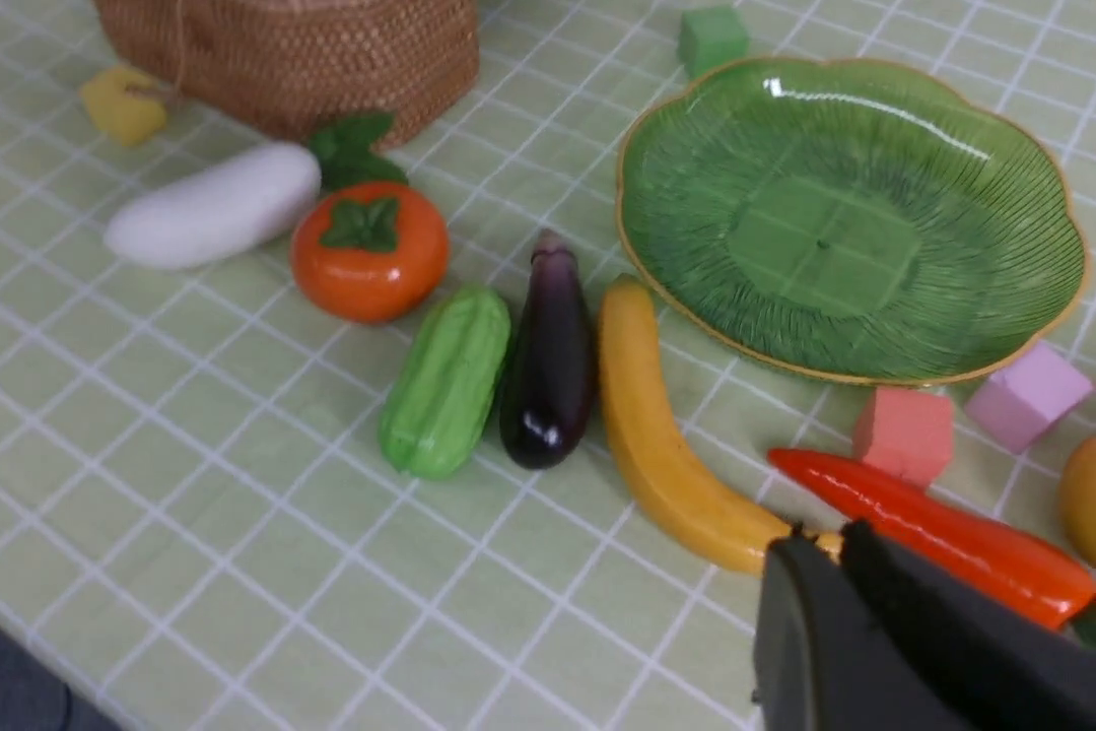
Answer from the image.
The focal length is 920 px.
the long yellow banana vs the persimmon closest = the long yellow banana
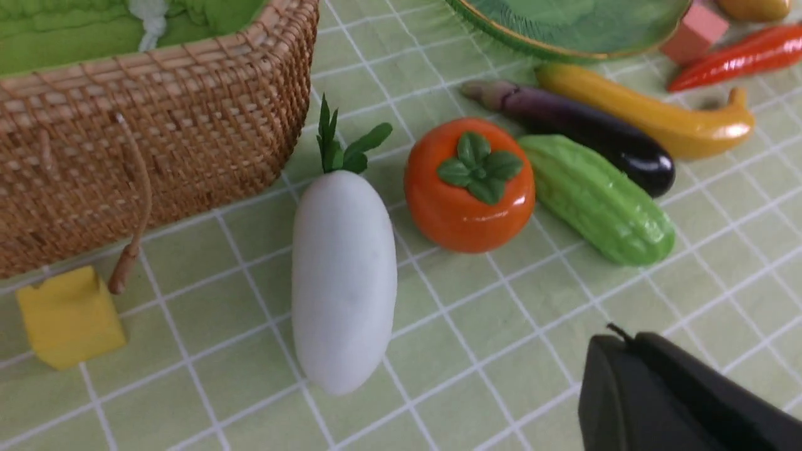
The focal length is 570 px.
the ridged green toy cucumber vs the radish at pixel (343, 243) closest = the radish
